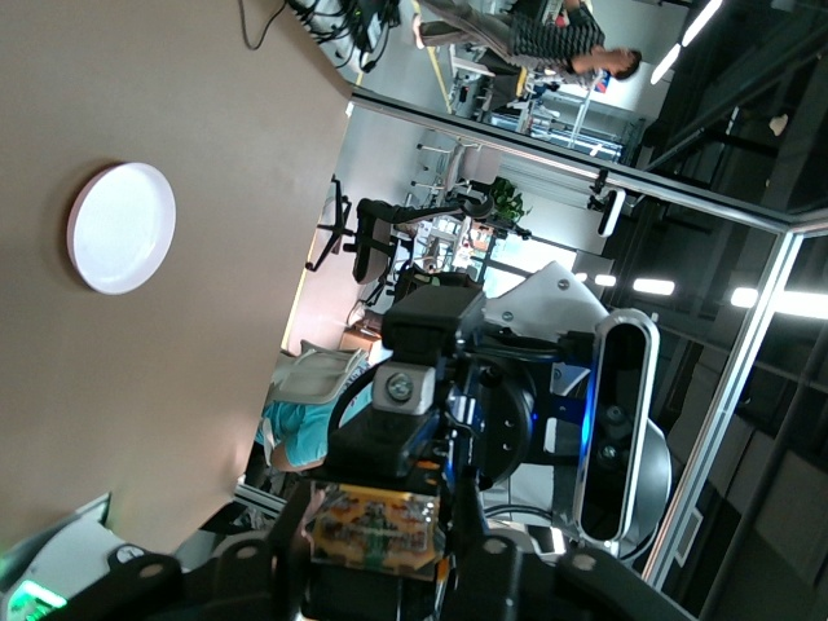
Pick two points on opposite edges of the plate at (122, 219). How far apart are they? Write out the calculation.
Real size ≈ 18.8 cm
Edges: (121, 164), (121, 293)
Apparent size = 293 - 164 = 129 px
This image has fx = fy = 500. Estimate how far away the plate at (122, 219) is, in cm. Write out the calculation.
Depth = focal length · real size / apparent size = 500 · 18.8 / 129 = 72.9 cm
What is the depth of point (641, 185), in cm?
122.7
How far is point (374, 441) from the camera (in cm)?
15.3
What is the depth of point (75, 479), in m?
0.79
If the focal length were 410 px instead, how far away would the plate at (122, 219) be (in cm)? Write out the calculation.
Depth = focal length · real size / apparent size = 410 · 18.8 / 129 = 59.8 cm
